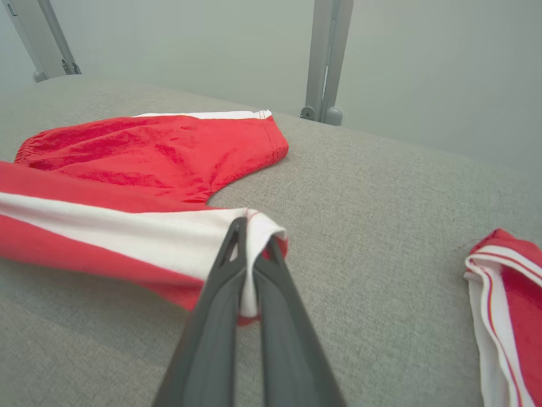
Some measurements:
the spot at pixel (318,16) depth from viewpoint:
20.9 in.
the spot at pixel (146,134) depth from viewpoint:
11.9 in.
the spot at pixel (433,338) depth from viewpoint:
7.4 in.
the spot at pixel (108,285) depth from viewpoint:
8.1 in.
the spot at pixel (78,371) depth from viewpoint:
6.5 in.
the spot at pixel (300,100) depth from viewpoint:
26.2 in.
